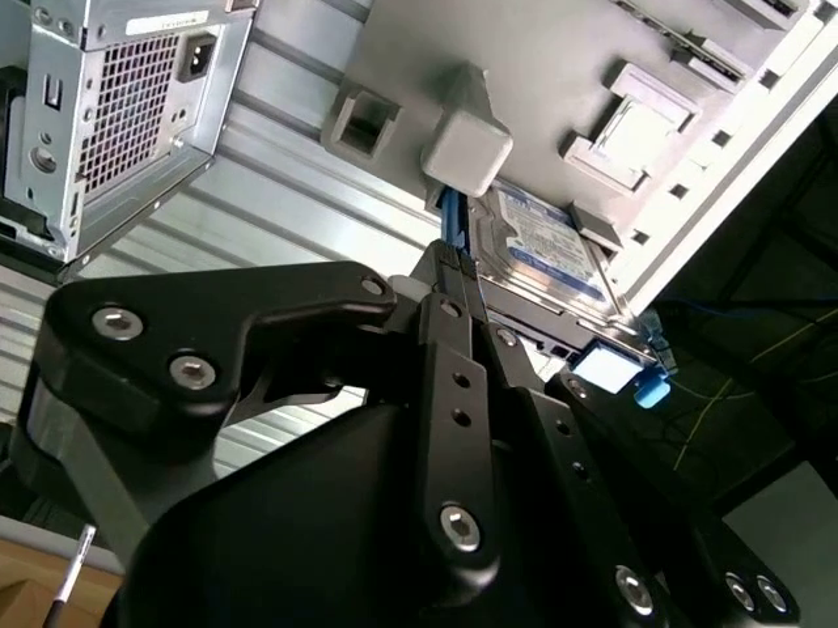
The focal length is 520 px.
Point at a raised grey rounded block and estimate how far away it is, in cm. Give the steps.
Position in the image: (468, 147)
Endpoints: (440, 117), (511, 147)
Size in the image = sqrt((511 - 440)**2 + (147 - 117)**2) = 77 px
Physical size ~ 3.0 cm
Depth = focal length * physical size / size in the image = 520 * 3.0 / 77 = 20.3 cm
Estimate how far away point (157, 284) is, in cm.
8.3
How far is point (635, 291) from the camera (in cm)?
39.8
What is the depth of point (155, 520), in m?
0.06
